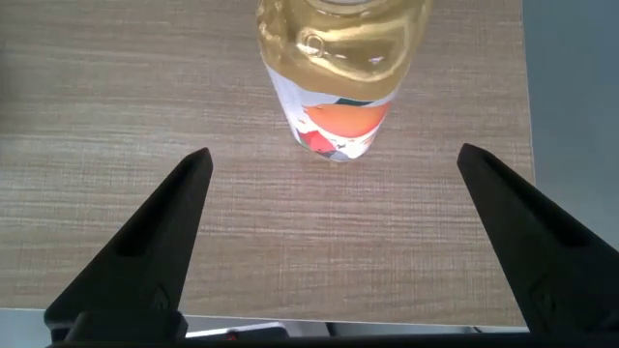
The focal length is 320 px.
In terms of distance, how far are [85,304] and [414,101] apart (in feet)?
0.790

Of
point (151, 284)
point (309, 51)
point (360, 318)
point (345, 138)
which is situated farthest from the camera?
point (360, 318)

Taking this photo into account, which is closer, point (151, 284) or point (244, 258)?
point (151, 284)

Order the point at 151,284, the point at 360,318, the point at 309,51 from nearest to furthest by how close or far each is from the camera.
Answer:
the point at 151,284 → the point at 309,51 → the point at 360,318

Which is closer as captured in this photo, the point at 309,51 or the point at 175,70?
the point at 309,51

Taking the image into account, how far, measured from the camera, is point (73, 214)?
0.242 meters

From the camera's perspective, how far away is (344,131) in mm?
155

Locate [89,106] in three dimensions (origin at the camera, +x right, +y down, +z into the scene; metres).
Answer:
(-0.178, -0.053, 0.255)

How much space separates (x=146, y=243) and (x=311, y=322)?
0.593ft

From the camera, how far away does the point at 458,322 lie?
0.223 m

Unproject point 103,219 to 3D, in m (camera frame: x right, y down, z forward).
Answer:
(-0.158, 0.037, 0.241)

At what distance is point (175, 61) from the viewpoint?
0.258 m

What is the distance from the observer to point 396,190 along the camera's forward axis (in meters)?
0.238

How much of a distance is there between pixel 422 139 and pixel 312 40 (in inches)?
6.61

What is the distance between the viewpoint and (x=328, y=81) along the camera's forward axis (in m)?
0.110

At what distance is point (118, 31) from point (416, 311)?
0.326 m

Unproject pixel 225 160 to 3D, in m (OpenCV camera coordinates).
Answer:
(-0.064, -0.009, 0.244)

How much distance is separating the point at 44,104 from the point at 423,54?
1.025 ft

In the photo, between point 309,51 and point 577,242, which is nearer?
point 577,242

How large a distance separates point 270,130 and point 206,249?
103 mm

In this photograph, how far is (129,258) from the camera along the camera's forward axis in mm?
72

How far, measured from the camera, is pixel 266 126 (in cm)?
24.8

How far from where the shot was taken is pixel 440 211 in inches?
9.26
